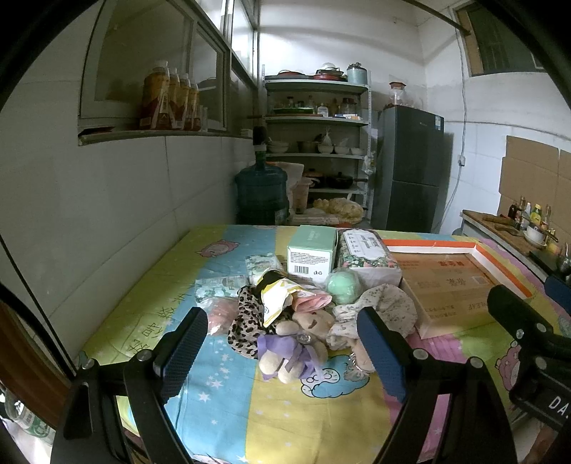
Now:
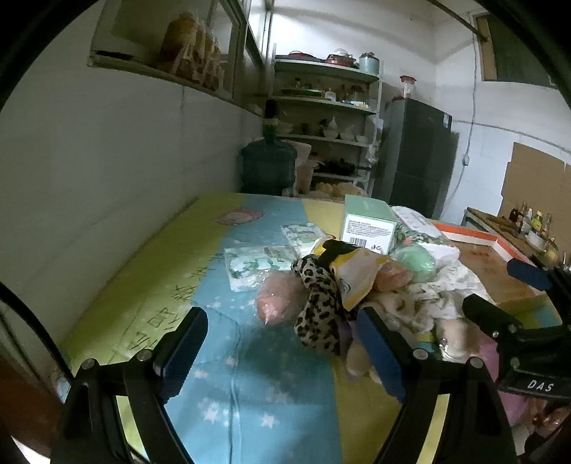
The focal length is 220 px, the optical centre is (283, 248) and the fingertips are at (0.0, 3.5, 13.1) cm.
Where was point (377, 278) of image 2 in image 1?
[293, 302]
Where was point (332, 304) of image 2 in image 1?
[256, 322]
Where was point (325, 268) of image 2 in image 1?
[256, 295]
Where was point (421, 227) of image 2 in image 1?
[363, 250]
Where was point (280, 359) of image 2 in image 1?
[222, 359]
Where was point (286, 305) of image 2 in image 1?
[224, 322]
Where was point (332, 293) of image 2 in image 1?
[254, 314]
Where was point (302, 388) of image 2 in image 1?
[231, 379]
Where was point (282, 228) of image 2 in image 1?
[245, 260]
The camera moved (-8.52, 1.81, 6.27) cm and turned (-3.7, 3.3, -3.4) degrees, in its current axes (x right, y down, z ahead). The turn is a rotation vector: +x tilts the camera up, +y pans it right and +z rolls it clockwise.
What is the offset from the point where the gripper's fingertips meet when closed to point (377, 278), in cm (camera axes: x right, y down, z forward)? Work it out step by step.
Same point in image 1: (293, 302)
Lens distortion: too large to triangulate
Depth: about 17.4 cm
Right of the camera: about 8.0 cm
Down from the camera: about 2.5 cm
Offset = (right, down, depth) - fingertips = (8.0, 2.5, 17.4) - (0.0, 3.5, 13.1) = (8.0, -1.0, 4.3) cm
Between the fingers? no
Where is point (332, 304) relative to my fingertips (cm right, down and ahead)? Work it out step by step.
Same point in image 1: (256, 322)
Lens distortion: small
With the camera's turn undone = (256, 322) rotated by (3.7, -3.3, 3.4) degrees = (240, 305)
Shift in x = 240 - 332 = -92 px
Pixels from centre = 240 - 283 = -43 px
Depth = (focal length * move right - pixels from centre * move ahead) / shift = (220 * (-8.52) - (-43) * 6.27) / (-92) = (-1874.4 - (-269.61)) / (-92) = -1604.79 / (-92) = 17.4 cm
Right of the camera: about 4.1 cm
Down from the camera: about 4.6 cm
Offset = (right, down, depth) - fingertips = (4.1, 4.6, 17.4) - (0.0, 3.5, 13.1) = (4.1, 1.1, 4.3) cm
Between the fingers? no
